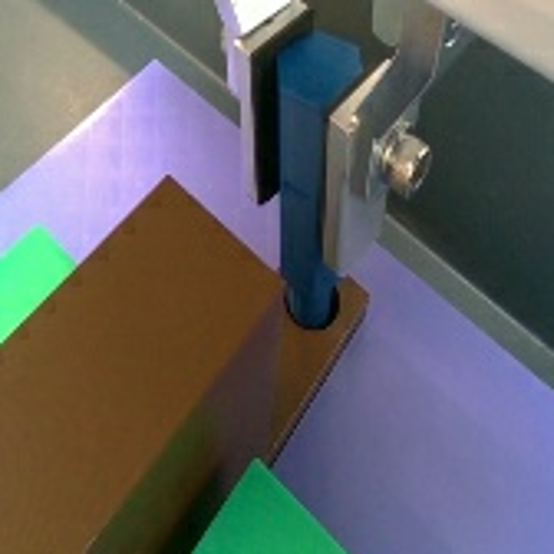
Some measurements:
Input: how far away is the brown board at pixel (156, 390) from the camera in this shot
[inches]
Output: 3.3 inches.
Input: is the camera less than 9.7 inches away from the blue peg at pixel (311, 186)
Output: Yes.
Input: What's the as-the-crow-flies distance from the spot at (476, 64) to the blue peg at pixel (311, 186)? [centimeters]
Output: 13.7 centimeters.
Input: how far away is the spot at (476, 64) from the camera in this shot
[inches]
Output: 9.1 inches.
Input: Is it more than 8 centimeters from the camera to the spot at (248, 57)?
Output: Yes.
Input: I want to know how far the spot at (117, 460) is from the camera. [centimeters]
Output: 7.8 centimeters.
